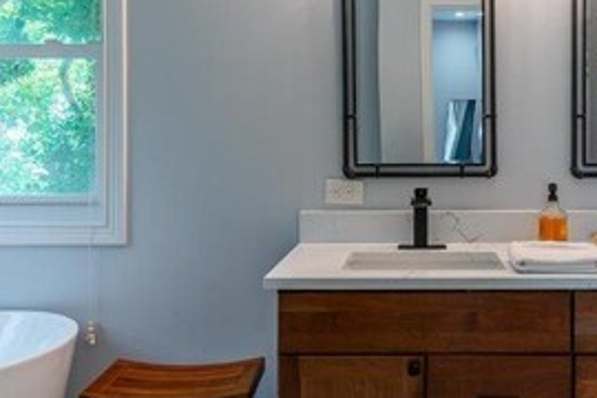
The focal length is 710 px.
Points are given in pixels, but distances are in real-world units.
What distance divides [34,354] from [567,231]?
161 centimetres

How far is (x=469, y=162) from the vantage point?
7.56 feet

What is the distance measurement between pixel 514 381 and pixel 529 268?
29 cm

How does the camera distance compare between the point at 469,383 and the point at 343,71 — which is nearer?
the point at 469,383

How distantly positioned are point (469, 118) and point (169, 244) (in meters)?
1.10

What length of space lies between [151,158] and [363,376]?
109cm

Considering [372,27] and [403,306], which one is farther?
[372,27]

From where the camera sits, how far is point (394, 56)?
2312 mm

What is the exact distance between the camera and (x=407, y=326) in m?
1.84

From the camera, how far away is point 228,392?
2155mm

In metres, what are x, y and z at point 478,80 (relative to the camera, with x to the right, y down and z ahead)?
(0.60, -0.39, 2.27)

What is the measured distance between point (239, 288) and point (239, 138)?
0.51 meters

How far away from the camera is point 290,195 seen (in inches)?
96.1

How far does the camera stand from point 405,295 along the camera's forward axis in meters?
1.84

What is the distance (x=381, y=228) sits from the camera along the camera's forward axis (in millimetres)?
2370

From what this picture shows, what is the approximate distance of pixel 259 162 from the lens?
8.02 feet

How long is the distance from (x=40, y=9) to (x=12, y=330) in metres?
1.12

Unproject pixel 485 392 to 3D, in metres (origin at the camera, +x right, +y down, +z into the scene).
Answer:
(0.49, 0.49, 1.82)

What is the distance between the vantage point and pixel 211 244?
2506mm

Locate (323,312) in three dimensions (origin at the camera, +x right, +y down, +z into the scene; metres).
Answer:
(0.08, 0.28, 1.88)
